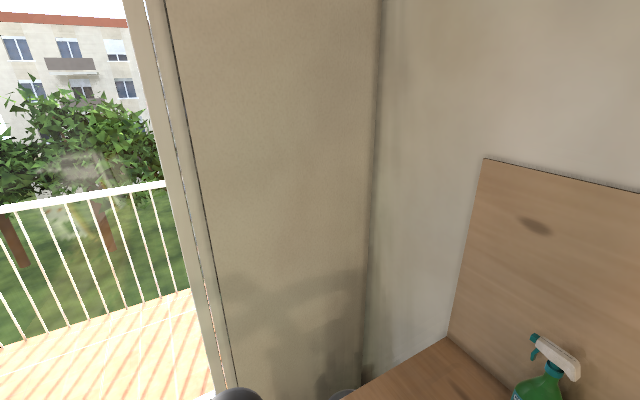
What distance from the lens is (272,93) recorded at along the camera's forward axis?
87.9cm

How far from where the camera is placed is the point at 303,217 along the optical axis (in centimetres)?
108.8

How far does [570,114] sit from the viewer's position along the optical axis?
57.8 centimetres

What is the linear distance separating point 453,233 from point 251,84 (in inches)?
29.51

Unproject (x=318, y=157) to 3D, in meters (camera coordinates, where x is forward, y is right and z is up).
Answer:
(1.032, -0.005, 0.151)

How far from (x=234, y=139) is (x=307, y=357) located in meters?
1.069

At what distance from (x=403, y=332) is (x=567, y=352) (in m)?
0.625

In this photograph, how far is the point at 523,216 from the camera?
27.13 inches

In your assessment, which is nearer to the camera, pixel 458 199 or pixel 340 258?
pixel 458 199

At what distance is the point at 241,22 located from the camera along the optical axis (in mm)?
777

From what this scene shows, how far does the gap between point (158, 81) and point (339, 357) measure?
1.435 metres

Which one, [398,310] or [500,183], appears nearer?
[500,183]

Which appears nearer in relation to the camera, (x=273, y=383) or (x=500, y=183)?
(x=500, y=183)

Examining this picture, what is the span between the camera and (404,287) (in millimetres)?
1147

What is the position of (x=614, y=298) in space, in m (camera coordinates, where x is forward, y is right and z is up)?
(0.570, 0.578, -0.193)

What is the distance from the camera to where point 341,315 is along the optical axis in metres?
1.386

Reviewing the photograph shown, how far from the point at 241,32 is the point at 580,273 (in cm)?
98.9

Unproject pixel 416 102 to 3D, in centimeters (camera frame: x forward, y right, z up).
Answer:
(91.0, 30.3, 30.6)

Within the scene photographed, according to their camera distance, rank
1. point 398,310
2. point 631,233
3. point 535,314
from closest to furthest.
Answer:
point 631,233
point 535,314
point 398,310

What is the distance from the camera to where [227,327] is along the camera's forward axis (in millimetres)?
1088

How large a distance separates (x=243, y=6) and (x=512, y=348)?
1163 millimetres

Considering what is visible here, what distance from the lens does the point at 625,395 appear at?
0.586 meters

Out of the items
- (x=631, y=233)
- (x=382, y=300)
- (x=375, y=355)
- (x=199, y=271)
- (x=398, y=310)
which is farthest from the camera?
(x=375, y=355)
